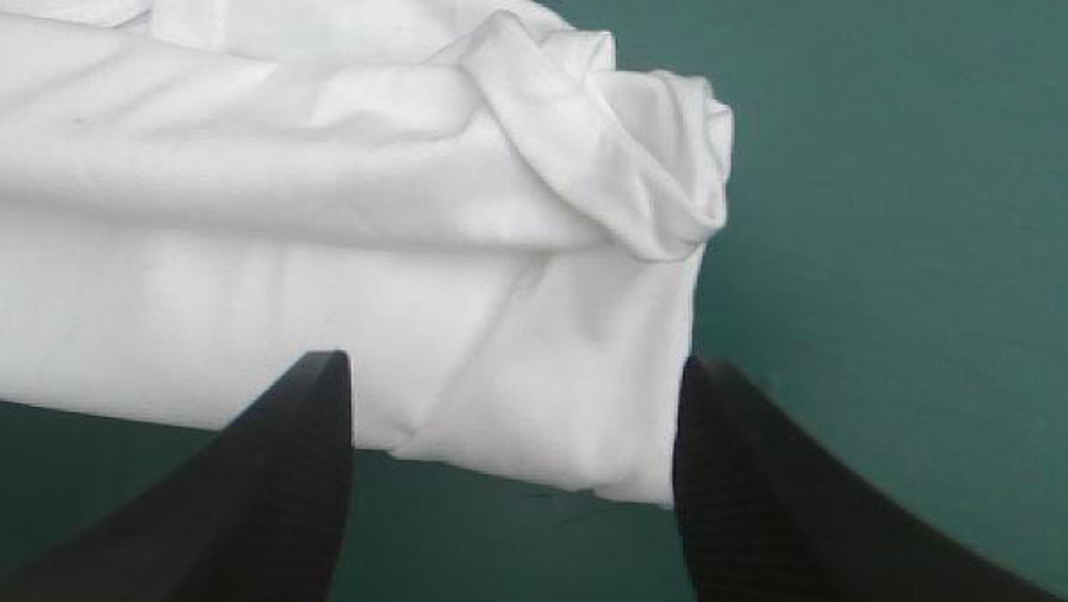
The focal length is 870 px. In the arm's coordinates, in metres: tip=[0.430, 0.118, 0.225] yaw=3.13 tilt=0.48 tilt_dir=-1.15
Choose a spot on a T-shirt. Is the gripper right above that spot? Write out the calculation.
T-shirt: pixel (524, 201)
Going straight down, the gripper lands at: (594, 338)
Error right in the picture: about -0.016 m
Error up in the picture: about 0.034 m
Picture right, in the arm's axes = (cos(yaw), sin(yaw)) = (cos(3.13), sin(3.13)) = (-1.000, 0.012)
Picture up, in the arm's axes = (-sin(yaw), cos(yaw)) = (-0.012, -1.000)
Move = error right * picture right + error up * picture up = -0.016 * (-1.000, 0.012) + 0.034 * (-0.012, -1.000) = (0.016, -0.034) m
Target = tip + move = (0.430, 0.118) + (0.016, -0.034) = (0.446, 0.084) m
Length of the move = sqrt(0.016^2 + (-0.034)^2) = 0.038 m
Lined up (within 0.02 m)? 0.038 >= 0.02, so no
